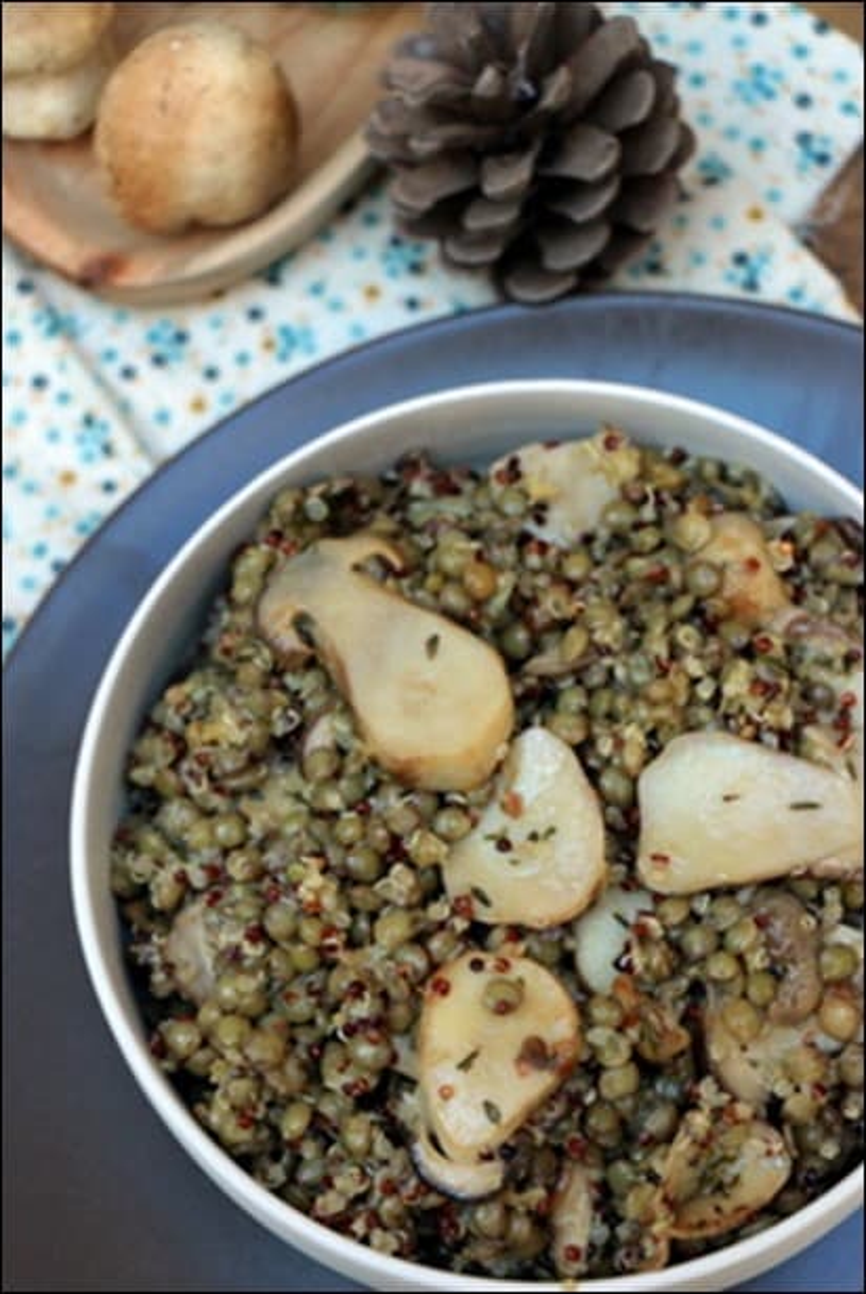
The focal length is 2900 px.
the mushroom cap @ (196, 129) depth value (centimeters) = 53.5
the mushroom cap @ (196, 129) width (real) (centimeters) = 4.0
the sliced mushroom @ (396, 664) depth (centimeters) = 44.9
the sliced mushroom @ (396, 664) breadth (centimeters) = 2.0
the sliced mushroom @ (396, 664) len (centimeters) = 4.5
